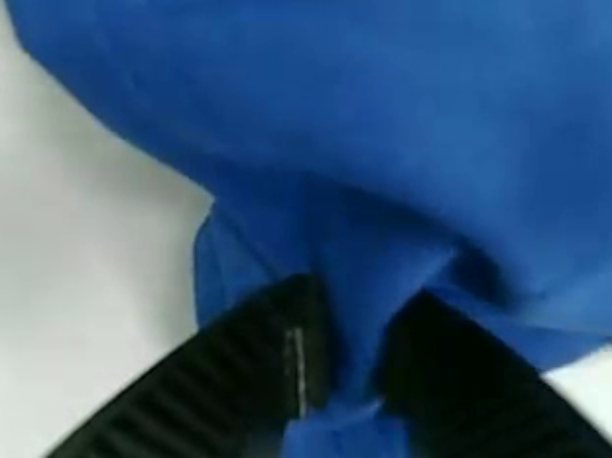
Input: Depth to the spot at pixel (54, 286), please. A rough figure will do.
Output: It's about 15cm away.
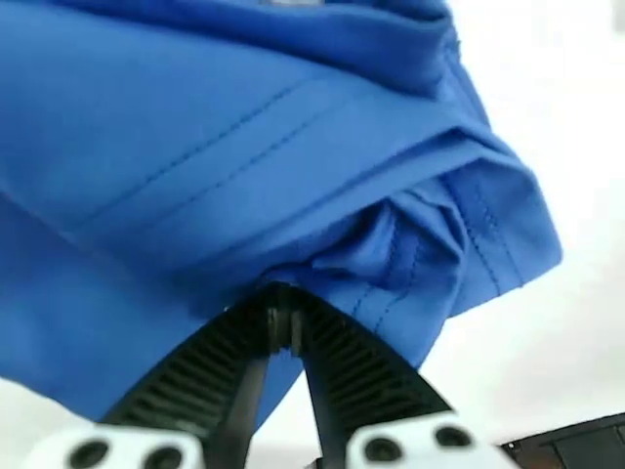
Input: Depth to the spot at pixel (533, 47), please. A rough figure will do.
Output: It's about 10cm away.
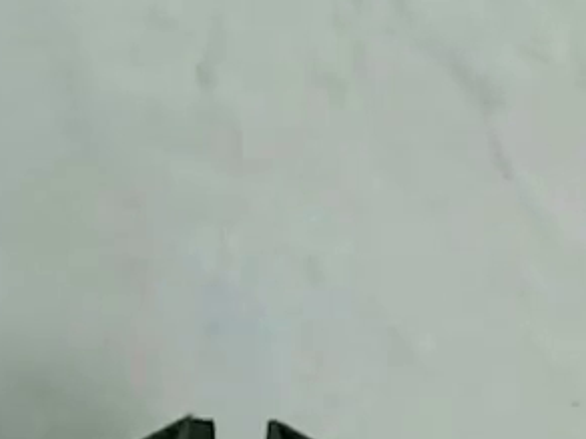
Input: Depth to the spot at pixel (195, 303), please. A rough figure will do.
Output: It's about 17cm away.
